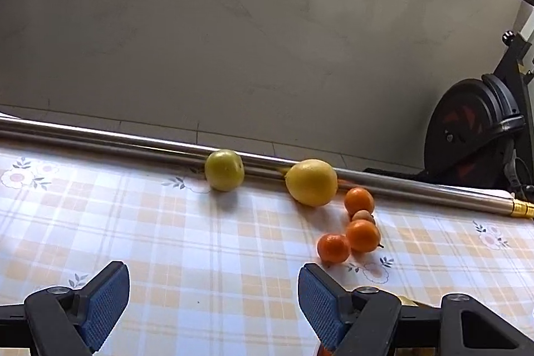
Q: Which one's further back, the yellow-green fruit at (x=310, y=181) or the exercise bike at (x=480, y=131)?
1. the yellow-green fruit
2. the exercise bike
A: 2. the exercise bike
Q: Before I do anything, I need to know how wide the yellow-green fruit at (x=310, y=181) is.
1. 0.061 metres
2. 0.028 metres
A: 1. 0.061 metres
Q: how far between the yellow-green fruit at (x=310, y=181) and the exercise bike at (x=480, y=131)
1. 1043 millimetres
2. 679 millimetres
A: 1. 1043 millimetres
